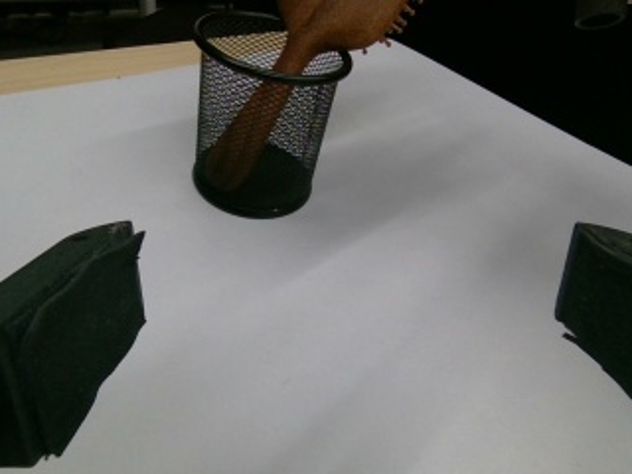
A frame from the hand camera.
### Distance of the cup at 267,113 from the lens?
23.3 cm

### Can you tell how far the point at 99,28 is from the camera?
186.1 cm

### what depth is the point at 131,370 at
19.1 cm

### what is distance of the point at 186,24 to the camera
101.3 cm

### Is the point at 425,234 in excess of 70 cm from the lens?
No

